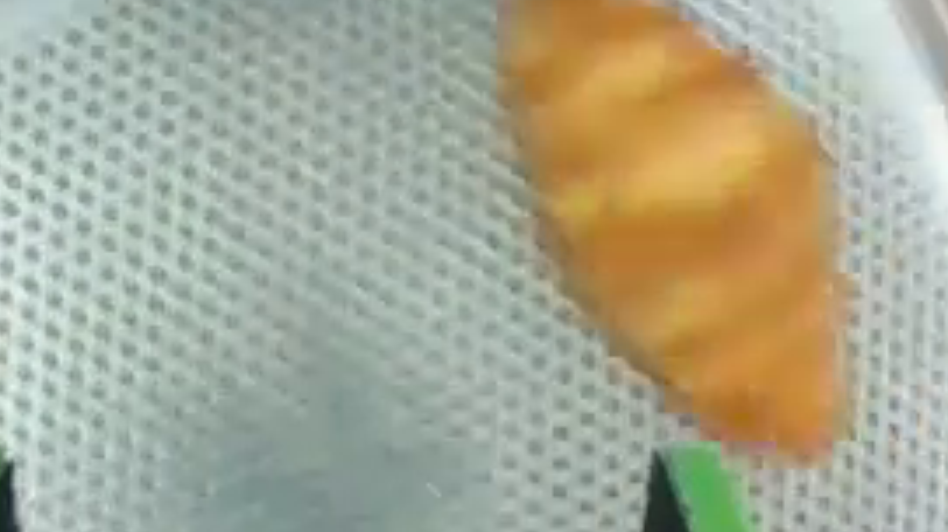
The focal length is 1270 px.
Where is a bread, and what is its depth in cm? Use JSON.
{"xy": [680, 204], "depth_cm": 29.2}
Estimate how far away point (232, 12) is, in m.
0.344
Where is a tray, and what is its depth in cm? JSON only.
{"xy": [190, 281], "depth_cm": 33.5}
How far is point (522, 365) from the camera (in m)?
0.333
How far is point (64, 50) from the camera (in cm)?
34.2
